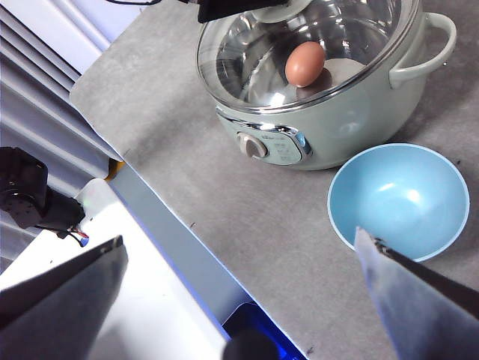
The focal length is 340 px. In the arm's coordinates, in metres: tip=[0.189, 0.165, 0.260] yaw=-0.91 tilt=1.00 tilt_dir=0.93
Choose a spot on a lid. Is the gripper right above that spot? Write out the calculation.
Lid: pixel (245, 48)
Spot straight below the gripper: (339, 336)
Gap right in the picture ≈ -0.060 m
Gap up in the picture ≈ 0.337 m
Picture right, in the arm's axes = (cos(yaw), sin(yaw)) = (cos(-0.91), sin(-0.91)) = (0.614, -0.790)
Picture up, in the arm's axes = (-sin(yaw), cos(yaw)) = (0.790, 0.614)
Move = gap right × picture right + gap up × picture up = -0.060 × (0.614, -0.790) + 0.337 × (0.790, 0.614) = (0.229, 0.254) m
New position = tip + move = (0.189, 0.165) + (0.229, 0.254) = (0.418, 0.419) m
Distance to move = √(0.229² + 0.254²) = 0.342 m
Lined up (within 0.02 m)? 0.342 ≥ 0.02, so no
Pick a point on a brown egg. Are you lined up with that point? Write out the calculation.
Brown egg: pixel (304, 63)
Spot straight below the gripper: (339, 336)
Gap right in the picture ≈ 0.014 m, after correcting for the viewing angle (in raw pixels, the point is left of the landing spot)
Gap up in the picture ≈ 0.278 m
Picture right, in the arm's axes = (cos(yaw), sin(yaw)) = (cos(-0.91), sin(-0.91)) = (0.614, -0.790)
Picture up, in the arm's axes = (-sin(yaw), cos(yaw)) = (0.790, 0.614)
Move = gap right × picture right + gap up × picture up = 0.014 × (0.614, -0.790) + 0.278 × (0.790, 0.614) = (0.228, 0.160) m
New position = tip + move = (0.189, 0.165) + (0.228, 0.160) = (0.417, 0.325) m
Distance to move = √(0.228² + 0.160²) = 0.279 m
Lined up (within 0.02 m)? 0.279 ≥ 0.02, so no
